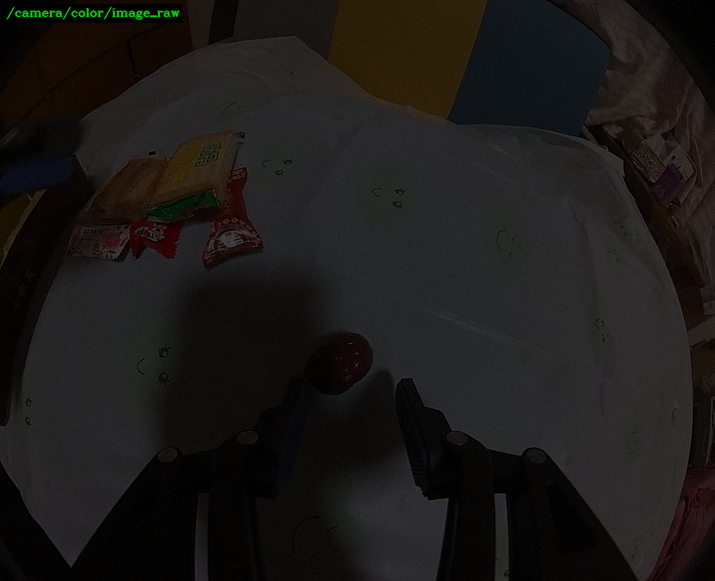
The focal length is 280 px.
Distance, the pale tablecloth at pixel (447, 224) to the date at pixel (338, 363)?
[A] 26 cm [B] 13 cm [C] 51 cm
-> [B] 13 cm
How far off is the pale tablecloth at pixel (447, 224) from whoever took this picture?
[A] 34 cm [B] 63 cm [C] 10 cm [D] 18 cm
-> [D] 18 cm
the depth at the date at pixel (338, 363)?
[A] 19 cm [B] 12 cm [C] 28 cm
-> [B] 12 cm
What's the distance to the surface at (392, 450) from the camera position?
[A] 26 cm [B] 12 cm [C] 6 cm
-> [B] 12 cm
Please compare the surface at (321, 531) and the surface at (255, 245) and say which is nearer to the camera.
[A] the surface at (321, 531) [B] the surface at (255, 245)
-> [A] the surface at (321, 531)
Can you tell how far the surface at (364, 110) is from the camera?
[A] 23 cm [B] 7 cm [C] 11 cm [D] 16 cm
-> [A] 23 cm
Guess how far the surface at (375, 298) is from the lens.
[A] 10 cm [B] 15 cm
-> [B] 15 cm
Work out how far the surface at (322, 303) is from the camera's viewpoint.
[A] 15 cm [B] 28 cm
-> [A] 15 cm
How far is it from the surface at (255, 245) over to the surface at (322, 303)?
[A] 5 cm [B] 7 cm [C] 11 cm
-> [A] 5 cm
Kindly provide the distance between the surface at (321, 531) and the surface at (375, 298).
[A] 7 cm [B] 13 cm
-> [B] 13 cm
